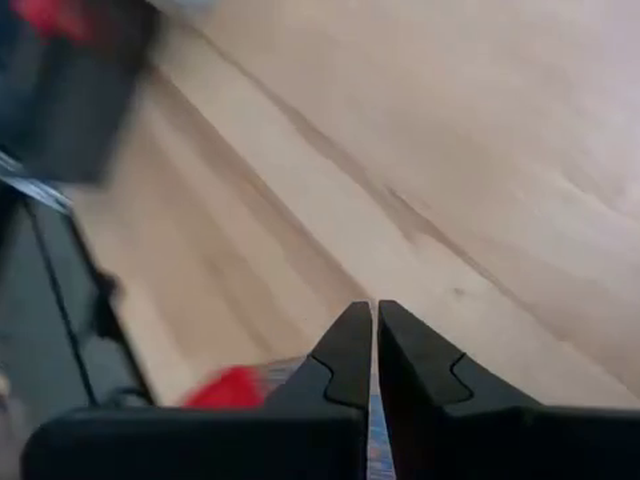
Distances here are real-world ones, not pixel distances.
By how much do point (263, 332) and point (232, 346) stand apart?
0.030 meters

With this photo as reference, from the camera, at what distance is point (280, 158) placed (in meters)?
0.268

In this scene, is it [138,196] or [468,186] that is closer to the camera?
[468,186]

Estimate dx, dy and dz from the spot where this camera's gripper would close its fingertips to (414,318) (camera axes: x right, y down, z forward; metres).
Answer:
(0.007, -0.002, -0.016)

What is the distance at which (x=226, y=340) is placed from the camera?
0.283m

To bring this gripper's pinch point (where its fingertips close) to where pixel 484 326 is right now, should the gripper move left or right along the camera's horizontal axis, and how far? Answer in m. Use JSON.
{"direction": "right", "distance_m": 0.056}

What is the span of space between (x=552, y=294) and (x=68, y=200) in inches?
18.81

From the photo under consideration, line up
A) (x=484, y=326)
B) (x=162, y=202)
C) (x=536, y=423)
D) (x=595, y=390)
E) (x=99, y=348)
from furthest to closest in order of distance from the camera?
1. (x=99, y=348)
2. (x=162, y=202)
3. (x=484, y=326)
4. (x=595, y=390)
5. (x=536, y=423)

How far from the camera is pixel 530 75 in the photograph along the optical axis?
0.178 m

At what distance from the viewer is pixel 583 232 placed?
16.0cm

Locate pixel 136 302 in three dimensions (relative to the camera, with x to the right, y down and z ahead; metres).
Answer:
(-0.151, 0.051, 0.359)

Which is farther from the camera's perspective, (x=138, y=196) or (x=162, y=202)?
(x=138, y=196)

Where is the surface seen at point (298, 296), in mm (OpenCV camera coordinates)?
(-12, 32, 247)

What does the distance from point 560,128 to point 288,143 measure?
150mm

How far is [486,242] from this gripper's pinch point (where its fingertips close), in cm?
9.5

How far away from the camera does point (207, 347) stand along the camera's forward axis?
0.295 m

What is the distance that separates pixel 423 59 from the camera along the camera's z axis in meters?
0.211

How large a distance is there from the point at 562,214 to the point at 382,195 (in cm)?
8.3

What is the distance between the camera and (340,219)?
0.233 meters

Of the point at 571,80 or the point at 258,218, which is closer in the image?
the point at 571,80

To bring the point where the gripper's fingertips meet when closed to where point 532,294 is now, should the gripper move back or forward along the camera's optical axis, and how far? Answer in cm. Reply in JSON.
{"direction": "forward", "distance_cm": 6.0}

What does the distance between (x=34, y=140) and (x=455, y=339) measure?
36.3cm

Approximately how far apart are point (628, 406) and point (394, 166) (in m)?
0.137

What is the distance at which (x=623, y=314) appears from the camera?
0.149 m

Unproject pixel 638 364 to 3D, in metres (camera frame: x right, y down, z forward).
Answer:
(0.109, 0.043, 0.145)

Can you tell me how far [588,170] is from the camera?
160 millimetres

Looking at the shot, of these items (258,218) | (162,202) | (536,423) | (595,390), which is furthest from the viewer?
(162,202)
